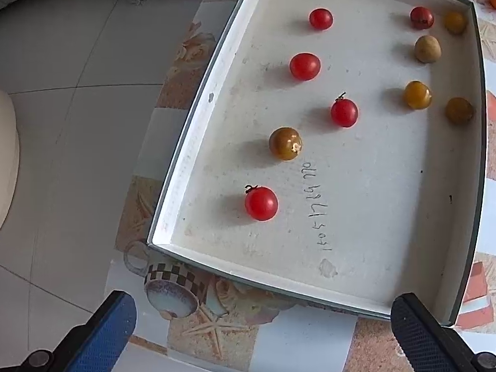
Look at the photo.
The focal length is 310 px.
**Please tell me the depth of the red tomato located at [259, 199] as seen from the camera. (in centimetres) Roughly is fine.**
The camera is 20 centimetres from the red tomato located at [259, 199].

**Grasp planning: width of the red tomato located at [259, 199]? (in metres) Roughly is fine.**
About 0.02 metres across.

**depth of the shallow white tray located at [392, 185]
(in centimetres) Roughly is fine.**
Somewhere near 21 centimetres.

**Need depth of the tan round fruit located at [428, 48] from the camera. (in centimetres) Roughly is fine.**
Around 20 centimetres.

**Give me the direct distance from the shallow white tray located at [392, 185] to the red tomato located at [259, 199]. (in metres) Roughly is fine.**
I'd say 0.10 metres.

